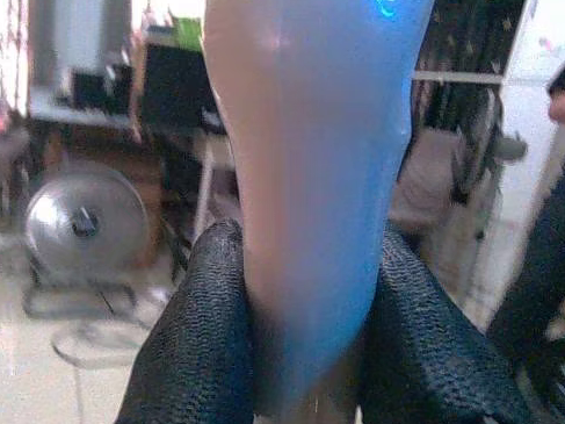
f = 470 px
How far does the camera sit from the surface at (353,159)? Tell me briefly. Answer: 61 millimetres or so.
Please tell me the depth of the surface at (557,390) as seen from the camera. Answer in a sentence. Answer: It's about 941 millimetres away.
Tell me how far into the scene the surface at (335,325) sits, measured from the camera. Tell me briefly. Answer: Roughly 68 millimetres from the viewpoint.
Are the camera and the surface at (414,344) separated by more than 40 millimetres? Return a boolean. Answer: true
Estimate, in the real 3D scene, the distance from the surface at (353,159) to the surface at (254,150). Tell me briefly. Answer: 13 millimetres
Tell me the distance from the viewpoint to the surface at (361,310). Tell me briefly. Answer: 69 millimetres or so.
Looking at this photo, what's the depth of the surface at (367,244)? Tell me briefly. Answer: Close to 65 millimetres.
